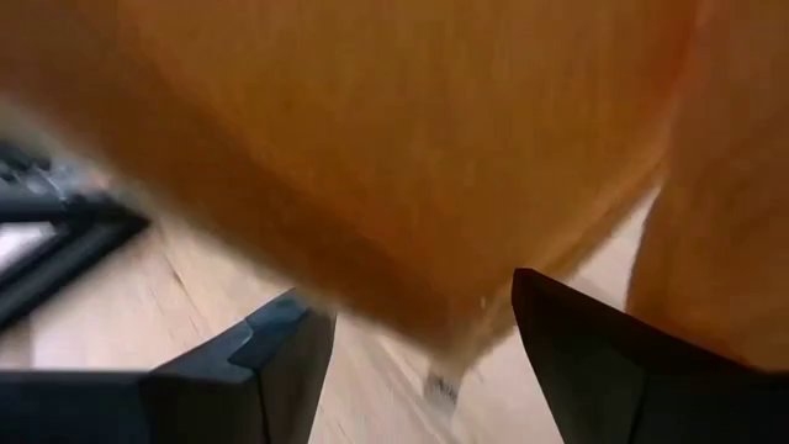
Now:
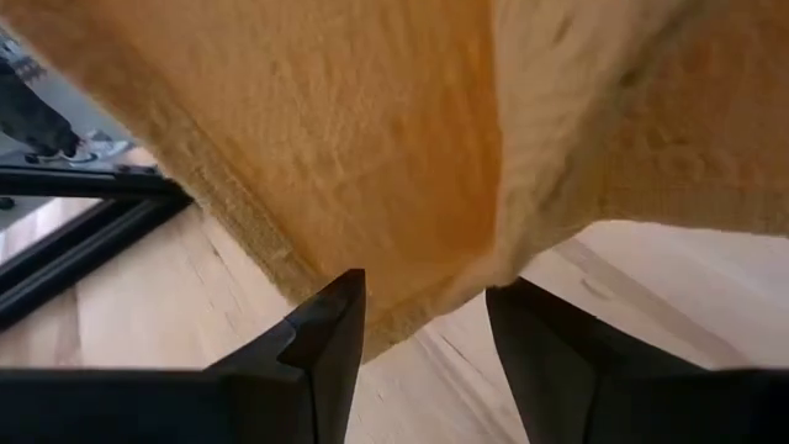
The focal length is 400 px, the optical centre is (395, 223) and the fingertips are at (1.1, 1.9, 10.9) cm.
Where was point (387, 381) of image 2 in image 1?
[352, 414]
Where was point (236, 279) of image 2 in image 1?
[196, 306]
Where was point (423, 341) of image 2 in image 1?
[390, 370]
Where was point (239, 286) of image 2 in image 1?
[200, 314]
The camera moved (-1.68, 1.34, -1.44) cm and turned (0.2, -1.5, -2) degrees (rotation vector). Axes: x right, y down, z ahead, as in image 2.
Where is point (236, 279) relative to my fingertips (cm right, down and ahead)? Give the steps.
In image 1: (196, 306)
Lens distortion: small
Corrected for the turn = (196, 306) rotated by (-0.2, 1.5, 2) degrees = (206, 300)
Shift in x = 206 - 236 = -30 px
Pixels from centre = 206 - 395 = -189 px
Depth = (focal length × move right - pixels from centre × move ahead) / shift = (400 × (-1.68) - (-189) × (-1.44)) / (-30) = (-672 - 272.16) / (-30) = -944.16 / (-30) = 31.5 cm
Right of the camera = (x - centre x) × depth / focal length = (236 - 395) × 31.5 / 400 = -12.5 cm
Down from the camera = (y - centre y) × depth / focal length = (279 - 223) × 31.5 / 400 = 4.4 cm
From the fingertips = (right, down, depth) - fingertips = (-12.5, 4.4, 31.5) - (1.1, 1.9, 10.9) = (-13.6, 2.5, 20.6) cm
If I closed now, would that point be between the fingertips? no
